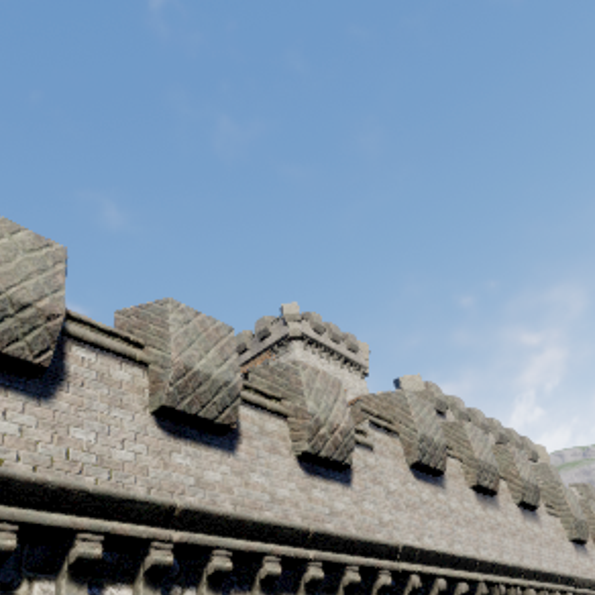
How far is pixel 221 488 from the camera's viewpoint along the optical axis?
9.78 meters

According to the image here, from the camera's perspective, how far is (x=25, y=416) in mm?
8101

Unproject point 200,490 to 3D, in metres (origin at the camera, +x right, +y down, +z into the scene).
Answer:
(-1.22, 2.66, 9.46)

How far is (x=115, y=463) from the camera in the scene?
8646 mm

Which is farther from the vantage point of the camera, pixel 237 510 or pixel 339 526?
pixel 339 526

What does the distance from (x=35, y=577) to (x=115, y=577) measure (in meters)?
0.98

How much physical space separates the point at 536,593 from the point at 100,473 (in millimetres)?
13843

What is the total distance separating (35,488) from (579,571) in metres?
18.3

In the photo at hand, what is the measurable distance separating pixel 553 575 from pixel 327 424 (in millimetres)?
10579

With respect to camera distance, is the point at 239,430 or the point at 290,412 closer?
the point at 239,430

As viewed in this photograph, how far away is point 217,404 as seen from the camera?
10.1 m

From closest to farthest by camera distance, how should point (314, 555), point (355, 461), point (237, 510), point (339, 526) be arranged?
1. point (237, 510)
2. point (314, 555)
3. point (339, 526)
4. point (355, 461)

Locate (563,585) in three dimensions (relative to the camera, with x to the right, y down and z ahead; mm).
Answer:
(8008, 8633, 18380)

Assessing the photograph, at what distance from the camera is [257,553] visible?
32.0 feet

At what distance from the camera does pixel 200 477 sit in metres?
9.59

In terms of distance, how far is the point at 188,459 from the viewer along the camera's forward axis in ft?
31.5

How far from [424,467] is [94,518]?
848 cm

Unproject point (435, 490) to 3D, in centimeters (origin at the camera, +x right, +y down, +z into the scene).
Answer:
(331, 450, 1491)

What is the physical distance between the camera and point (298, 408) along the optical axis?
39.0 ft

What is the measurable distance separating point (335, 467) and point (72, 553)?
535 centimetres

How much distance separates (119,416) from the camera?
29.9 ft

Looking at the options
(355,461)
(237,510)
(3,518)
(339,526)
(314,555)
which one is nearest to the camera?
(3,518)

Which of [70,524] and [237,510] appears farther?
[237,510]
